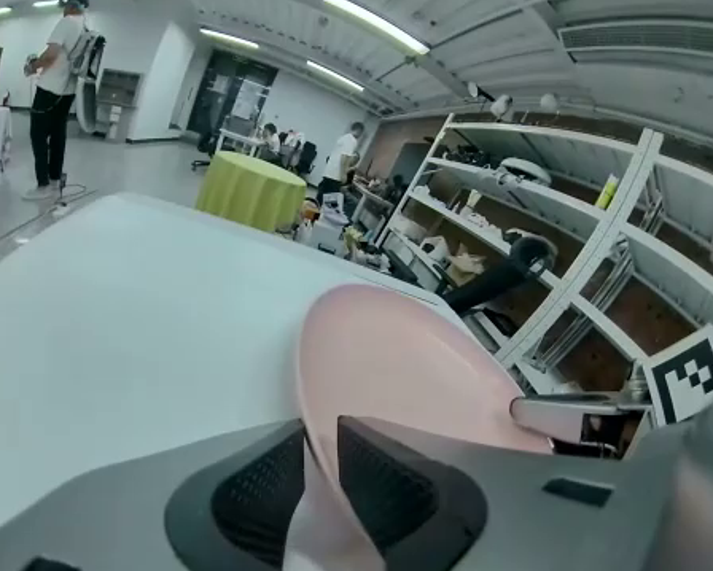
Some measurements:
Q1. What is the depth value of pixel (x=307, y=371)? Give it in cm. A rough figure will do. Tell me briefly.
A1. The camera is separated from pixel (x=307, y=371) by 14 centimetres.

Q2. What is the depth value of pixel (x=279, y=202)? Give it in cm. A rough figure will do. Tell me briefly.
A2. The camera is separated from pixel (x=279, y=202) by 128 centimetres.

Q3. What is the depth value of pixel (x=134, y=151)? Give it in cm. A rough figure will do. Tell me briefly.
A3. The camera is separated from pixel (x=134, y=151) by 268 centimetres.

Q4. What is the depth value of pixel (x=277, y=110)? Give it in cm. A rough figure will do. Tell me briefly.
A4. The camera is separated from pixel (x=277, y=110) by 472 centimetres.

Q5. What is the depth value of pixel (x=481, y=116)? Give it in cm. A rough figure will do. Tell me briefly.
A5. The camera is separated from pixel (x=481, y=116) by 279 centimetres.

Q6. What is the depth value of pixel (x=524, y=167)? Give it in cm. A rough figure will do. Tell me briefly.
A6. The camera is separated from pixel (x=524, y=167) by 146 centimetres.

